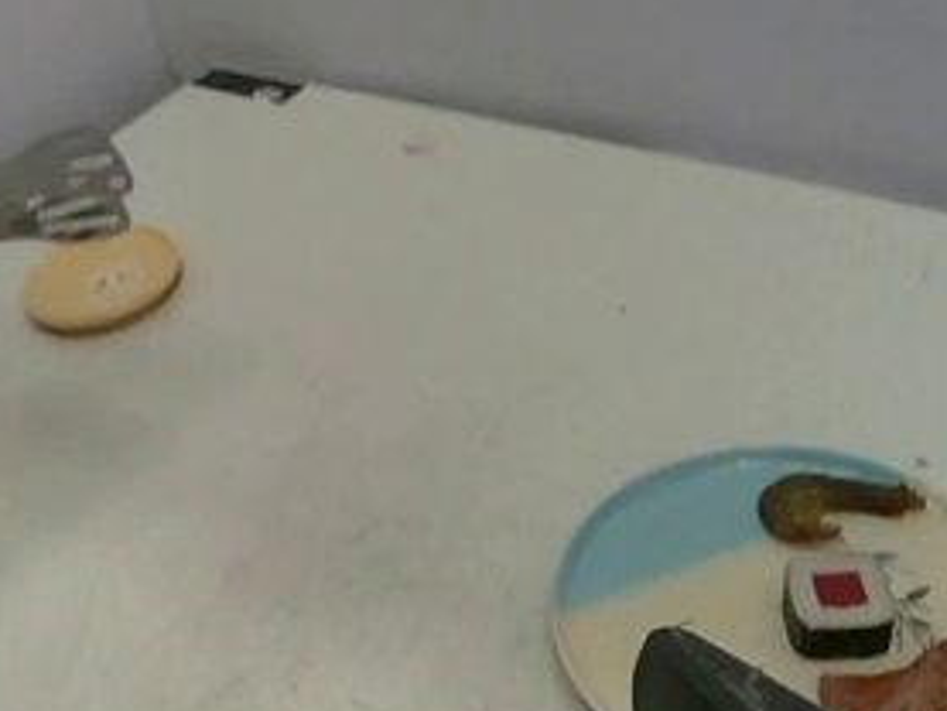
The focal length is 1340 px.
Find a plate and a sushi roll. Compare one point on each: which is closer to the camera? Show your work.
Plate: pixel (675, 555), depth: about 65.5 cm
Sushi roll: pixel (839, 613), depth: about 57.7 cm
Compare the depths: 57.7 < 65.5
Answer: sushi roll
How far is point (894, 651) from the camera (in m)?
0.588
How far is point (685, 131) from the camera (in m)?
0.924
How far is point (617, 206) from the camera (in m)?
0.896
